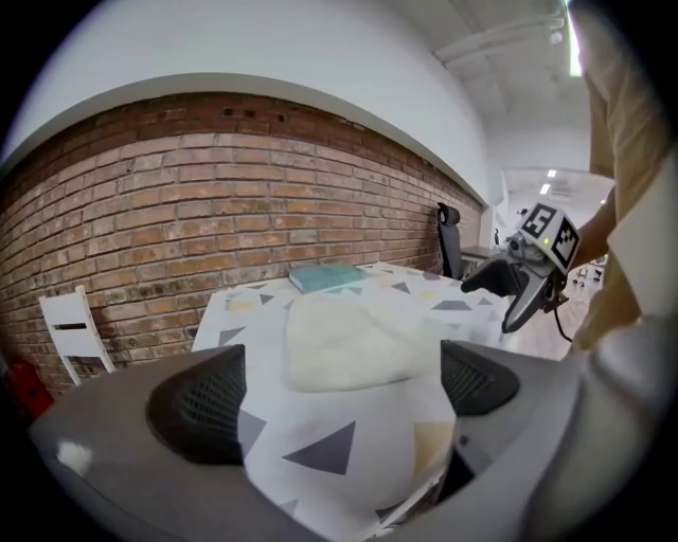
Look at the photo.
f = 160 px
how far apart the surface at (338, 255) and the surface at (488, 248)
252 cm or so.
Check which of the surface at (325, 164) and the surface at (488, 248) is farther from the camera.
I'd go with the surface at (488, 248).
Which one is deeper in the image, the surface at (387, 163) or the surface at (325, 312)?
The surface at (387, 163) is farther.
